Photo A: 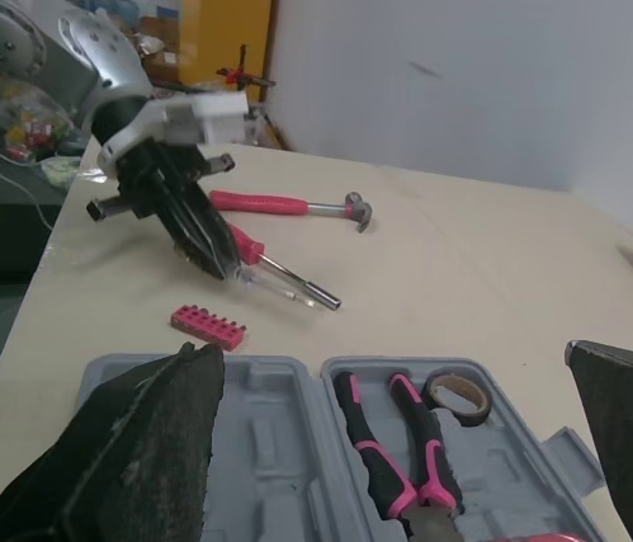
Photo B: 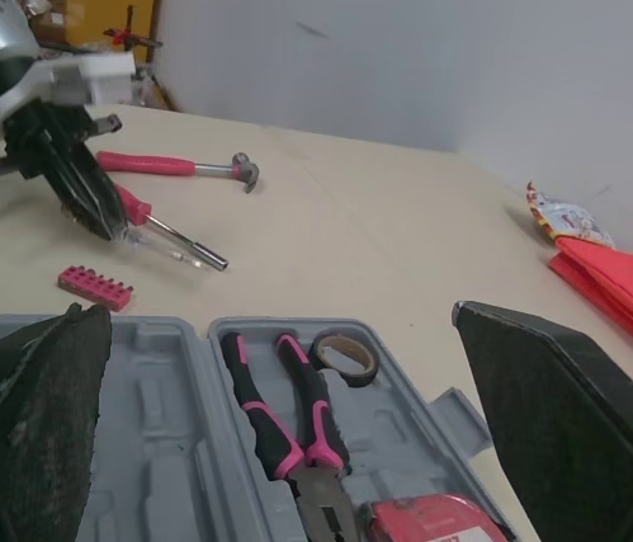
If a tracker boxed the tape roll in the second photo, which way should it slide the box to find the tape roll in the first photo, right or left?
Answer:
right
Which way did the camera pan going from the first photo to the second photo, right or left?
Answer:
right
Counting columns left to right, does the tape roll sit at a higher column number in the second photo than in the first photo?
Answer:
no
